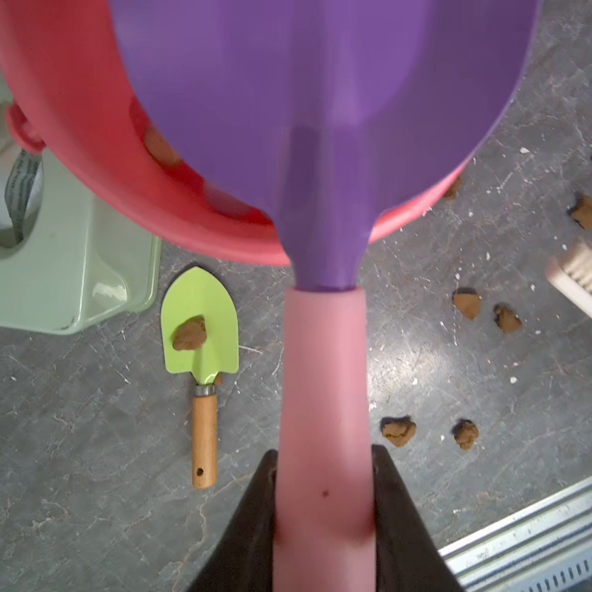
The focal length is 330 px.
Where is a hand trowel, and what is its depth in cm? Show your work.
Position in the image: (196, 297)
Edge pixels: (193, 267), (216, 480)
Apparent size = sqrt((216 - 193)^2 + (480 - 267)^2) = 214 px
Physical size ≈ 19.0 cm
Depth = focal length * physical size / apparent size = 330 * 19.0 / 214 = 29.3 cm
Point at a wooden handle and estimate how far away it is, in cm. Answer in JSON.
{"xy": [205, 403], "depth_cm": 31.1}
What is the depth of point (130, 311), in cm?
30.5
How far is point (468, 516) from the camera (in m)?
0.074
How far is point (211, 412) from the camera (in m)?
0.313
